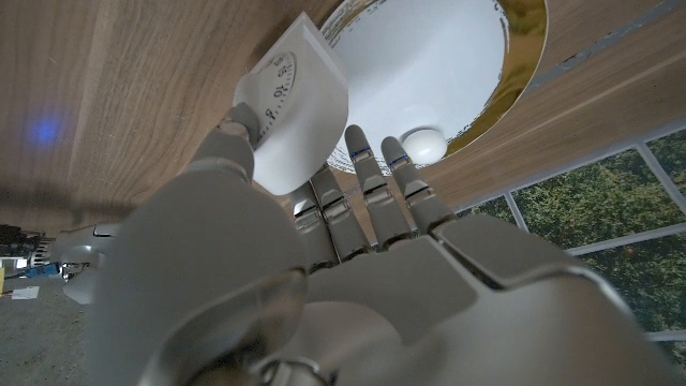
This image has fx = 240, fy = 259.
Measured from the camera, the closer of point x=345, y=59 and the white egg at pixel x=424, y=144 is point x=345, y=59.
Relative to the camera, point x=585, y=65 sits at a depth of 274 millimetres.
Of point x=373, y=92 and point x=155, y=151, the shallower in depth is point x=373, y=92.
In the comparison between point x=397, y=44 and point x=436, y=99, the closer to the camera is point x=397, y=44.
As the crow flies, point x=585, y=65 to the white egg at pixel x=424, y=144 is 189 millimetres.
